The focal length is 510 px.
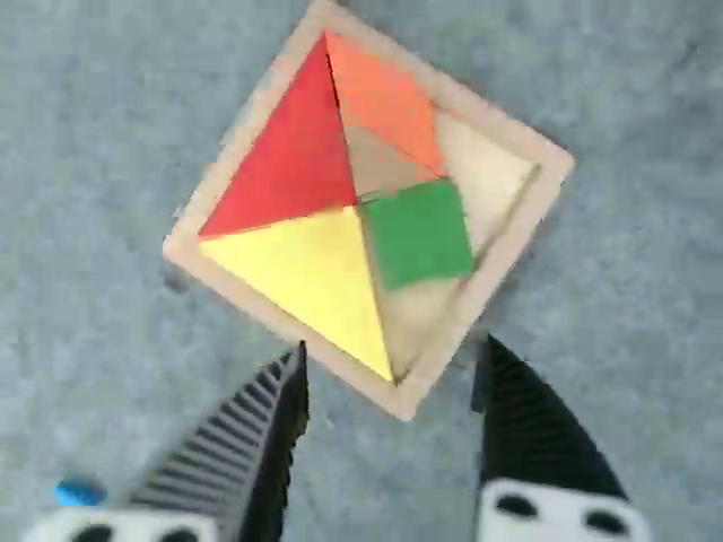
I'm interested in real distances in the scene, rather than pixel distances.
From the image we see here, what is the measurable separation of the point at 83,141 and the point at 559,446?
0.220 meters

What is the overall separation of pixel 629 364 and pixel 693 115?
9.4 cm

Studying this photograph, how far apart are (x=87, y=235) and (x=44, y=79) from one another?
7.0cm

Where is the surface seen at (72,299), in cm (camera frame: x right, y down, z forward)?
(-12.7, 1.1, 22.6)

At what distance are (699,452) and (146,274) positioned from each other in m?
0.229

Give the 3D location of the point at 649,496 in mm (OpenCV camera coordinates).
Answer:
(108, 83, 191)

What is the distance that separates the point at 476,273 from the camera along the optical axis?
0.648 ft

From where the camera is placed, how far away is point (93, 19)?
0.714 feet

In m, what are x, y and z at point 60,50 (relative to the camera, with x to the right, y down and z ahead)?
(-0.129, -0.096, 0.220)

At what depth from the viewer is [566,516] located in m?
0.072

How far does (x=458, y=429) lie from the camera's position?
199mm

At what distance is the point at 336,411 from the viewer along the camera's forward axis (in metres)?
0.205

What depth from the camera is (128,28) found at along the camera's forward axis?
0.216 meters

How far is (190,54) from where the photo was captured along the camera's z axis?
0.693 ft

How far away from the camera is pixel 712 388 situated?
187 millimetres

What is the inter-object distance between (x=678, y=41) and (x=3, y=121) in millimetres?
278

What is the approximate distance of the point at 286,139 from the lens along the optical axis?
8.07 inches

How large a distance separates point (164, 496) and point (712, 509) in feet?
0.672
